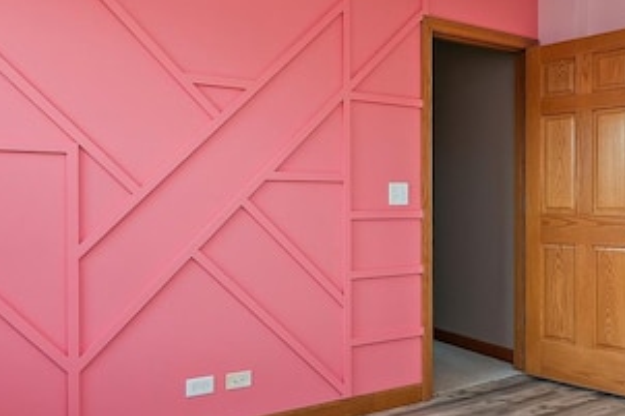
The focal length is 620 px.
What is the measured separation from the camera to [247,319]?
3128mm

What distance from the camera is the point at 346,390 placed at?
3385 millimetres

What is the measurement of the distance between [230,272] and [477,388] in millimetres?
1805

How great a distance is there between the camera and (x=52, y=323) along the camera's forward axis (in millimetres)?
2731

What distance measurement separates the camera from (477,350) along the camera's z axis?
4713 millimetres

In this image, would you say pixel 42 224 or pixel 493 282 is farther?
pixel 493 282

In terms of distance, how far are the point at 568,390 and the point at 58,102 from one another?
318 centimetres

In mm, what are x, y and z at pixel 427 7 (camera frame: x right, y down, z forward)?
(692, -1190, 3612)

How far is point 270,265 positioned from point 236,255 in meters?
0.19

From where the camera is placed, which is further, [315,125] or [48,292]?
[315,125]

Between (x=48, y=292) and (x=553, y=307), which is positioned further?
(x=553, y=307)

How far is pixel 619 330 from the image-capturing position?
3.43m

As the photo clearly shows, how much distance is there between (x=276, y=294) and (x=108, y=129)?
1100 mm

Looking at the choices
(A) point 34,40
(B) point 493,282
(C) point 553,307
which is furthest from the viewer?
(B) point 493,282

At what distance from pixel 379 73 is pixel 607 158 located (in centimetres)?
145

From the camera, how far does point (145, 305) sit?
2.89 m

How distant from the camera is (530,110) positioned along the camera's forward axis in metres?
3.95

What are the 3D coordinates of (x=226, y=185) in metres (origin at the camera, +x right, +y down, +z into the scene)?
(-0.39, -0.11, 3.07)

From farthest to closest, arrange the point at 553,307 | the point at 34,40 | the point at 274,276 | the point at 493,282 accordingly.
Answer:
the point at 493,282 > the point at 553,307 > the point at 274,276 > the point at 34,40

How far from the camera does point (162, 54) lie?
291cm

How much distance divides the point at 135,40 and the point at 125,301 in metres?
1.14

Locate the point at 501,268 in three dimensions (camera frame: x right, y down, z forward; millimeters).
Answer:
(1434, 452, 4516)

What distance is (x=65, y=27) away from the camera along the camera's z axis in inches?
109
